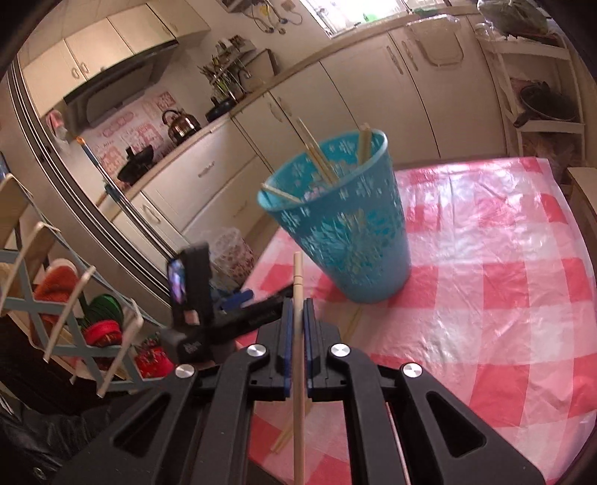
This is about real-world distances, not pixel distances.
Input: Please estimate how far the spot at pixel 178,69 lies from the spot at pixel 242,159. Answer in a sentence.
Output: In the real scene, the spot at pixel 178,69 and the spot at pixel 242,159 are separated by 1.27 m, point to point.
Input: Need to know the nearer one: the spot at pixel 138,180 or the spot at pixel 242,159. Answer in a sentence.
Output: Of the spot at pixel 242,159 and the spot at pixel 138,180, the one nearer the lens is the spot at pixel 138,180.
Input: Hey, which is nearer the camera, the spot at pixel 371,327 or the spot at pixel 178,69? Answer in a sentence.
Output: In this photo, of the spot at pixel 371,327 and the spot at pixel 178,69, the one closer to the camera is the spot at pixel 371,327.
